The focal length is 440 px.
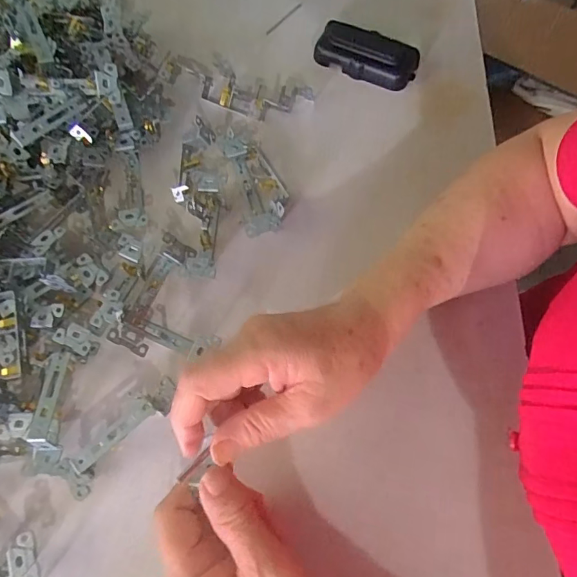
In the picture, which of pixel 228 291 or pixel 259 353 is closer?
pixel 259 353

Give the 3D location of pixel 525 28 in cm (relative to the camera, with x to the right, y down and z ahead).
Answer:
(59.9, -65.9, 112.4)

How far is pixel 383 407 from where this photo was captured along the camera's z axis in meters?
0.360

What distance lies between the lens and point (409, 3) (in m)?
0.522

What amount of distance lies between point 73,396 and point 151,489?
9.9 centimetres

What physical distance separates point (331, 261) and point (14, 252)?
0.293 metres

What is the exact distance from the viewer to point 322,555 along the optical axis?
1.039 feet

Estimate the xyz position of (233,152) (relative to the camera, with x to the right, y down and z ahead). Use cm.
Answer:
(-5.2, -12.8, 42.1)

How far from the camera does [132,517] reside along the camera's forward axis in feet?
1.099

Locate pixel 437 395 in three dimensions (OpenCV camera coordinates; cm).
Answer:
(12.1, 8.7, 36.1)

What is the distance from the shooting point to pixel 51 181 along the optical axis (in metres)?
0.403

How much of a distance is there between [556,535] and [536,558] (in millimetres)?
108

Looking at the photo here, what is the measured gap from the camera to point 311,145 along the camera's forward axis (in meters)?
0.455

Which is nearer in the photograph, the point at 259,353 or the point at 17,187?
the point at 259,353

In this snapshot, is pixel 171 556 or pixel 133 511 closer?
pixel 171 556

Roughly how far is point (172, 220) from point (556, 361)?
1.078 feet

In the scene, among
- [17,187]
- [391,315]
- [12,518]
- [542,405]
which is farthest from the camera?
[17,187]

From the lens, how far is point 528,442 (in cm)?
25.7

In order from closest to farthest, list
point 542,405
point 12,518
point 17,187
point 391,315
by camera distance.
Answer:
1. point 542,405
2. point 391,315
3. point 12,518
4. point 17,187

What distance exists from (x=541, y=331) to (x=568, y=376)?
0.041 m

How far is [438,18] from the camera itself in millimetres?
513

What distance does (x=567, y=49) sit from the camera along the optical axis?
115.5 centimetres

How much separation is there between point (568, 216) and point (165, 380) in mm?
346
